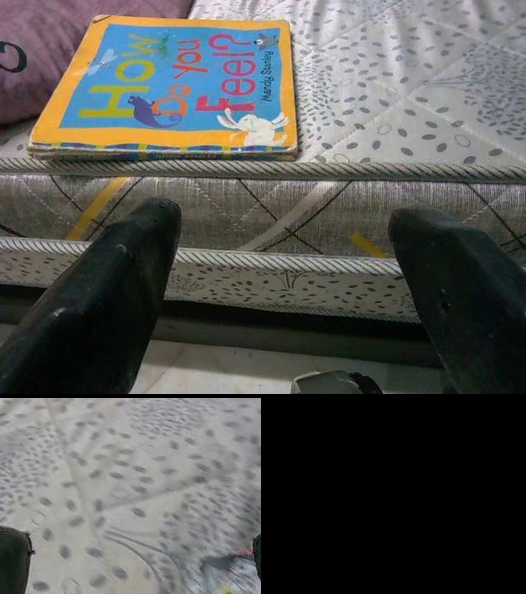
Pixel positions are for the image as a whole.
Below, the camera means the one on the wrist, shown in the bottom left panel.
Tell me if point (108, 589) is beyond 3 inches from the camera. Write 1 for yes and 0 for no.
1
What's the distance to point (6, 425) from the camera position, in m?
0.266
